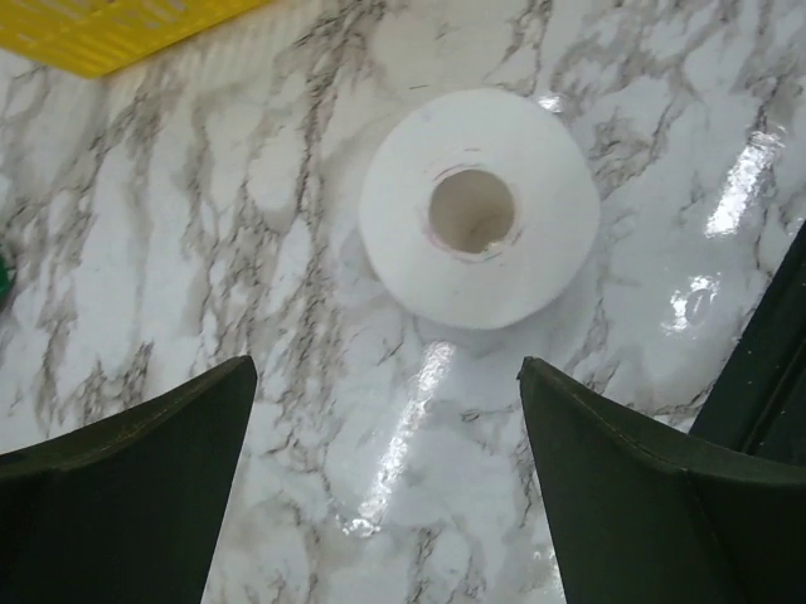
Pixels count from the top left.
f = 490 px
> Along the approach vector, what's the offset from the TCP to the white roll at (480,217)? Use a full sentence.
In the pointing direction, the distance still to close between the jaws and the white roll at (480,217) is 10.2 cm.
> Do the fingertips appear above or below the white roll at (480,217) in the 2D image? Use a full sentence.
The fingertips appear below the white roll at (480,217) in the 2D image.
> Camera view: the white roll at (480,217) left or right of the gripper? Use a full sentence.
Relative to my fingers, the white roll at (480,217) is on my right.
